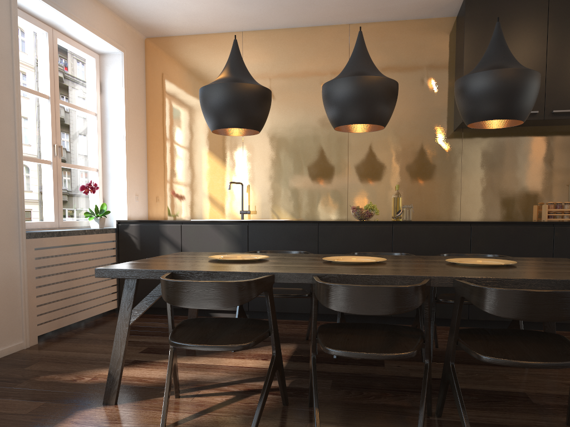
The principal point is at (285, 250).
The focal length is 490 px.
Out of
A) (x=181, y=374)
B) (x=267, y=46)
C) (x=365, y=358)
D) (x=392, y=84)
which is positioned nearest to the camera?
(x=365, y=358)

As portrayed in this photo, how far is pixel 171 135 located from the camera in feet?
17.0

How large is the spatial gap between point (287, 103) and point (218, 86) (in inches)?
95.8

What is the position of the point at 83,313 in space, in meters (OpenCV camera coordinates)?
(-1.69, 0.53, 4.14)

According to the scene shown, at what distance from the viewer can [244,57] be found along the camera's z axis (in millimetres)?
4982

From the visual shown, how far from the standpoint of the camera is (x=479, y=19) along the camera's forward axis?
4.12 meters

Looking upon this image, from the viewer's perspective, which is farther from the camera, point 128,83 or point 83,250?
point 128,83

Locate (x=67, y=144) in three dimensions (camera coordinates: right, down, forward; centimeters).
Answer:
(-2080, -1012, 4710)

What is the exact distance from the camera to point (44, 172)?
80.4ft

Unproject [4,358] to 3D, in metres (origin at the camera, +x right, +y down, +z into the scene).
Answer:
(-1.84, 0.71, 3.22)

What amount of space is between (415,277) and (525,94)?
1084 millimetres

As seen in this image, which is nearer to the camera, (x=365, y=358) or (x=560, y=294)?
(x=560, y=294)

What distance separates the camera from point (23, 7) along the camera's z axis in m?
3.69

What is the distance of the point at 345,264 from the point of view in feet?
8.47

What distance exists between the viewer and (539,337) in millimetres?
2149

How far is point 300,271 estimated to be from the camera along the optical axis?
230 cm

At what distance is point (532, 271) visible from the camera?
7.58 ft

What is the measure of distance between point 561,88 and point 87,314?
438 cm

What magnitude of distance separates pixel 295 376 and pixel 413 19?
3.62 metres

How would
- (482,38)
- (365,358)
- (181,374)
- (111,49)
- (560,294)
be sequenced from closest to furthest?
(560,294) < (365,358) < (181,374) < (482,38) < (111,49)

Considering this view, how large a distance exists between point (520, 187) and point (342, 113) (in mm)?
2788

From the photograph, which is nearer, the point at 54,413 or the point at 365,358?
the point at 365,358

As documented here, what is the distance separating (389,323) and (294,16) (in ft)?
9.68
